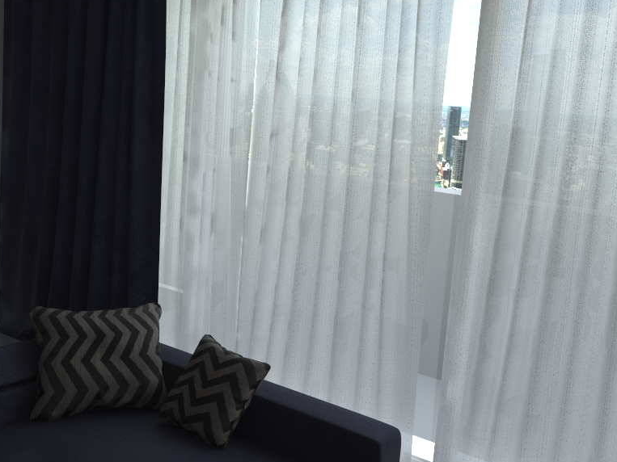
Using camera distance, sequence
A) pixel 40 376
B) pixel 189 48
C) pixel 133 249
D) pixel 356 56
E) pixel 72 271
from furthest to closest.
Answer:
pixel 72 271
pixel 133 249
pixel 189 48
pixel 356 56
pixel 40 376

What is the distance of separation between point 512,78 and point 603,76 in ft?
1.21

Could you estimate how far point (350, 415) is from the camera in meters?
2.94

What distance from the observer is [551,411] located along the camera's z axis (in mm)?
2969

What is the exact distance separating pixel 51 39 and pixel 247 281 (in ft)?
6.90

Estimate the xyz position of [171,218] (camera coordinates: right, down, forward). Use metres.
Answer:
(-0.80, -0.08, 4.22)

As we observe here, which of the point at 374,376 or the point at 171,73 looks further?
the point at 171,73

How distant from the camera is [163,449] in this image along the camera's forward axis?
290 centimetres

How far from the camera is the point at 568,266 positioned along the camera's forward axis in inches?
113

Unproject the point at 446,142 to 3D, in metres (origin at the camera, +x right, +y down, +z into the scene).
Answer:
(0.64, -0.41, 3.28)

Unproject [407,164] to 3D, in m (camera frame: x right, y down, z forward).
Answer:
(0.47, -0.31, 3.32)

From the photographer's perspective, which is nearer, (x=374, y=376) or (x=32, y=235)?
(x=374, y=376)

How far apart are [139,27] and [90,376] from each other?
2052 millimetres

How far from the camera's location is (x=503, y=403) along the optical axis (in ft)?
10.0

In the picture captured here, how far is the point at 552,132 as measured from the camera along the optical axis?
2.86m

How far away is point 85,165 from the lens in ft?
14.7

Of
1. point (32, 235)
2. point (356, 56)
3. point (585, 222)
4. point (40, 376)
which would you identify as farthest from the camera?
point (32, 235)

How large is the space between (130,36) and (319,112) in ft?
4.63

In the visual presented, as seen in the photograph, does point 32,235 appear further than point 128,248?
Yes

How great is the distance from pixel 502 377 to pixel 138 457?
59.7 inches

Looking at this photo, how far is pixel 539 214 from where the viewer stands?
9.57 ft

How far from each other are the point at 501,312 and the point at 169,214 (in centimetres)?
206

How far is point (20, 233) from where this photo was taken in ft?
16.5
